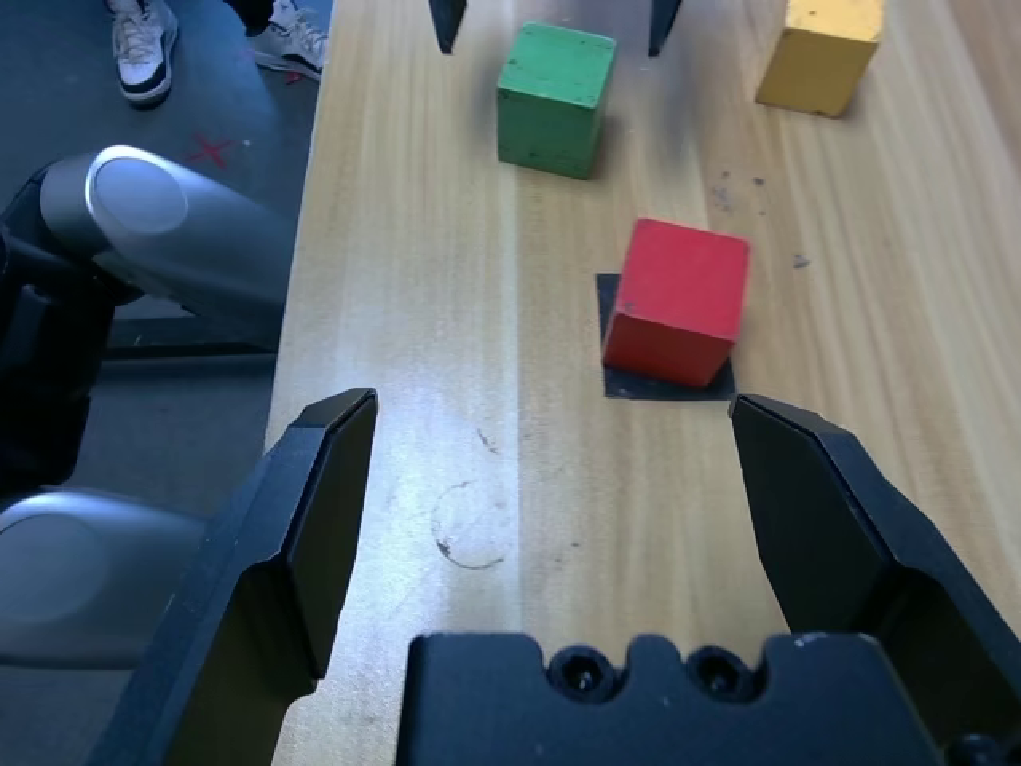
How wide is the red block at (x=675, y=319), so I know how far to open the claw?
about 4.1 centimetres
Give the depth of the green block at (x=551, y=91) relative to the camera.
about 24.9 centimetres
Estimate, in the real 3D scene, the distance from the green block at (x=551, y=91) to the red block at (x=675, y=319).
about 11.1 centimetres
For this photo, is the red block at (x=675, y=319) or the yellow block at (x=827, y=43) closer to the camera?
the red block
